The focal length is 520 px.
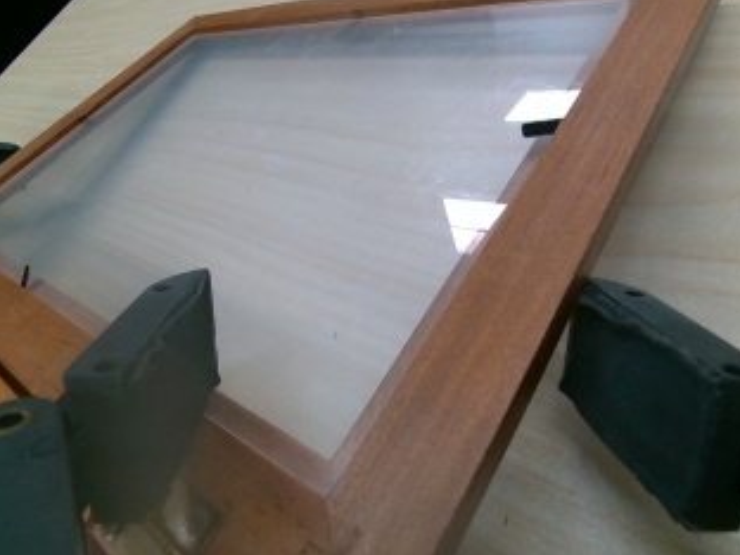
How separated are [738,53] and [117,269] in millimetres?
225

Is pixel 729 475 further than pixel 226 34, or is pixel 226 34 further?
pixel 226 34

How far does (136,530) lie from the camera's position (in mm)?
74

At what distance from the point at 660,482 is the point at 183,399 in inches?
2.81

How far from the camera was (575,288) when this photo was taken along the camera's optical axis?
0.081m

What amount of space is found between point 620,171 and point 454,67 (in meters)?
0.119

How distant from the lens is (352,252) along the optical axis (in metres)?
0.165

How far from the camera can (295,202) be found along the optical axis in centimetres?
18.9

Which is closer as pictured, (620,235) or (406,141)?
(620,235)

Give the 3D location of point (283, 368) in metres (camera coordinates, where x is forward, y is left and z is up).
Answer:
(0.151, 0.026, -0.027)

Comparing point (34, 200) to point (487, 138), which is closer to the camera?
point (487, 138)

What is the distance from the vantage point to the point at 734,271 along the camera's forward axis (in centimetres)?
11.7

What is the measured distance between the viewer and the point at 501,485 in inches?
4.46

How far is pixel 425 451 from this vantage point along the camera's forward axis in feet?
0.227

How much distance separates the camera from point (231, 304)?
174 mm

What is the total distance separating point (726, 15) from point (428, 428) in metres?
0.160

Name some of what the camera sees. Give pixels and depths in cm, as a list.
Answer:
- rail (506, 285): 8.2 cm

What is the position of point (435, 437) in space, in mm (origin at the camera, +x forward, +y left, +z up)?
(70, -9, -22)
